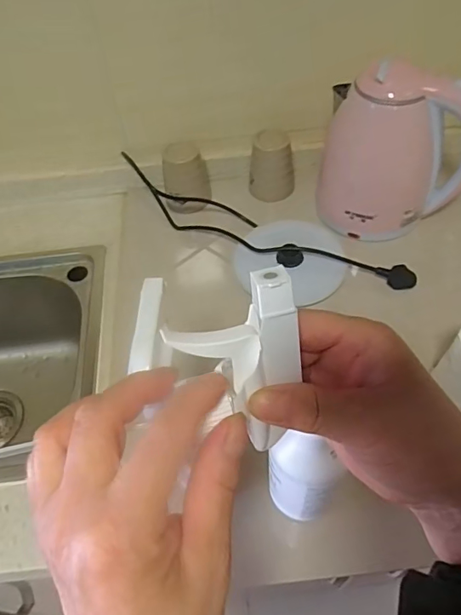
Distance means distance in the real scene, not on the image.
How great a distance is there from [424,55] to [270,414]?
33.10 inches

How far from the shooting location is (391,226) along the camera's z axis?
0.668 metres

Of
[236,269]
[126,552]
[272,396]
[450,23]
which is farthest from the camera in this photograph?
[450,23]

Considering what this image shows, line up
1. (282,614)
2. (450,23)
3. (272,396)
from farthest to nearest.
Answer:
(282,614)
(450,23)
(272,396)

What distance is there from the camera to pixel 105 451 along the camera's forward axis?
0.177m

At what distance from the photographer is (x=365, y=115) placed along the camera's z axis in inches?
23.55

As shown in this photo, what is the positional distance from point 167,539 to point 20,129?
86.0 centimetres

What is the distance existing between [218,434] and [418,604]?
0.407ft

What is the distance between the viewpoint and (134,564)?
155mm

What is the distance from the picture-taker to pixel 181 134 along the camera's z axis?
868mm

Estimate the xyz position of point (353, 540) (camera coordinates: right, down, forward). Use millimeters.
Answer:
(122, 230, 468)

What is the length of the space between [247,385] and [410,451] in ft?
0.240

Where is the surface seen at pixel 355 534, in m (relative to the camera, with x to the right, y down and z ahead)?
(0.125, 0.225, 0.469)

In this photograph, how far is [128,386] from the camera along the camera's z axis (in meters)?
0.195

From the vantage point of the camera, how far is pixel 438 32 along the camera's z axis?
2.580ft

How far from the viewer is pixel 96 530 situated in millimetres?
156

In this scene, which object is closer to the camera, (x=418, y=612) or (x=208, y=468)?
(x=208, y=468)

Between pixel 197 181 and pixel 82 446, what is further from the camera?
pixel 197 181

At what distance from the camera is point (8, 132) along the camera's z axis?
0.839m

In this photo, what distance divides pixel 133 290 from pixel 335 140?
35.6 centimetres

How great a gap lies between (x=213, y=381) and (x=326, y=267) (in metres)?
0.476

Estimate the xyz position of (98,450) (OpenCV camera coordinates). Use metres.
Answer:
(-0.049, 0.053, 0.176)

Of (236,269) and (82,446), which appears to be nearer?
(82,446)
